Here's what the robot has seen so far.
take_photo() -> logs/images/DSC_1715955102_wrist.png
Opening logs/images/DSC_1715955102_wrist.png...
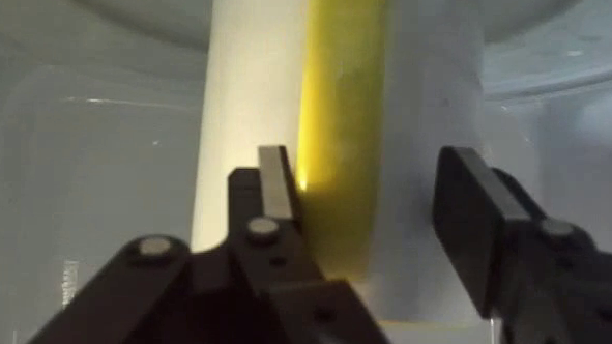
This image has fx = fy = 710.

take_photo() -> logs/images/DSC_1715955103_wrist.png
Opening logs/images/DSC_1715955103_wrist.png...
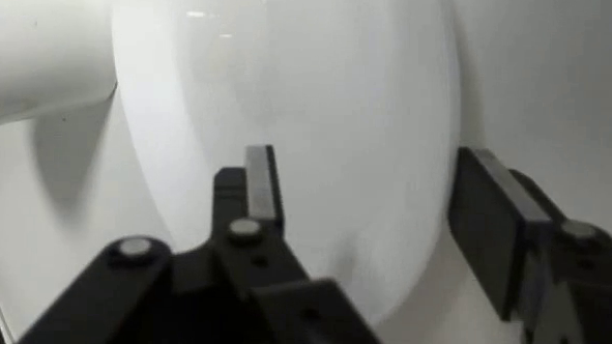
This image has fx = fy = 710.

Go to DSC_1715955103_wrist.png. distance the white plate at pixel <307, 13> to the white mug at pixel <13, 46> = 14.3 centimeters
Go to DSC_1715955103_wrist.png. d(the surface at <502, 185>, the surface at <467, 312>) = 7.3 centimeters
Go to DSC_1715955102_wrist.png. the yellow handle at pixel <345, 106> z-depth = 17.0 centimeters
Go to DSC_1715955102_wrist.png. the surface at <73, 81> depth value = 35.3 centimeters
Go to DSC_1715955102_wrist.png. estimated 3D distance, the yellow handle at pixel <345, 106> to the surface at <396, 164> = 2.1 centimeters
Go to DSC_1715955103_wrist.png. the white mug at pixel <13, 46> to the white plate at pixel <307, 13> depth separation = 6.5 centimeters
